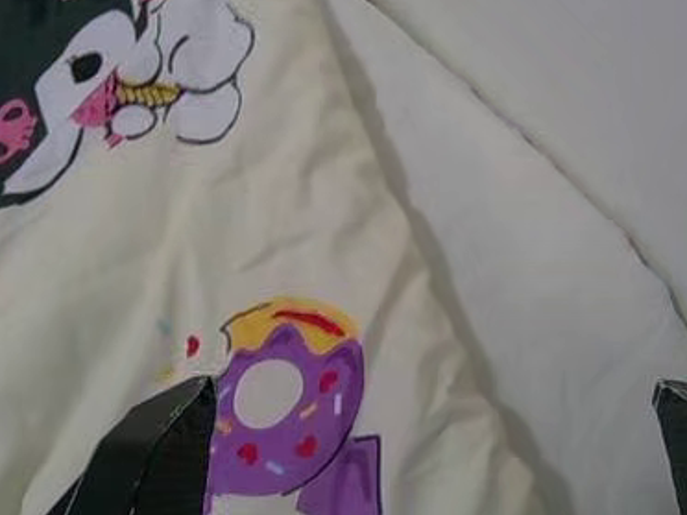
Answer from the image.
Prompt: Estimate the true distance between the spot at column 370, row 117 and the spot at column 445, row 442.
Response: They're about 184 millimetres apart.

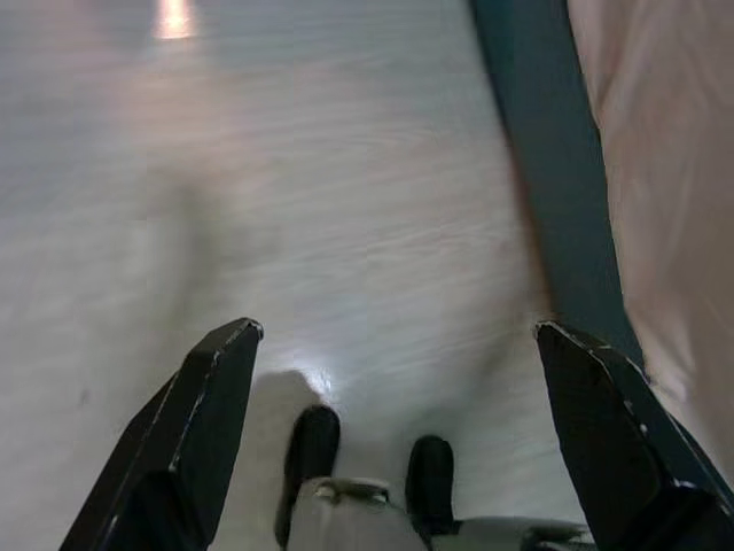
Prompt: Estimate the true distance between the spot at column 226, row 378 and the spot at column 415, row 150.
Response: They're about 728 millimetres apart.

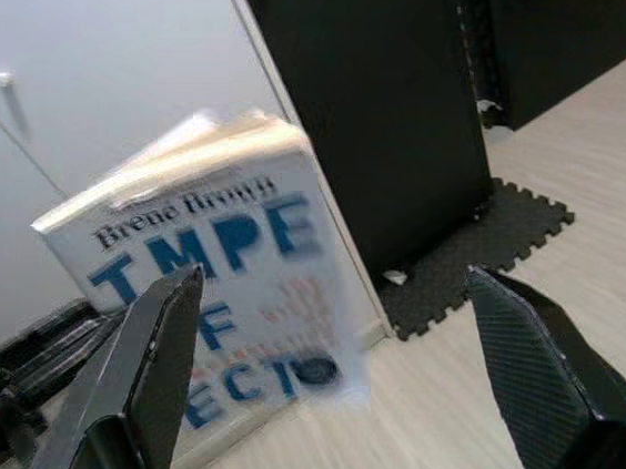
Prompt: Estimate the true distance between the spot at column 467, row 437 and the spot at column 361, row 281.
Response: They're about 359 millimetres apart.

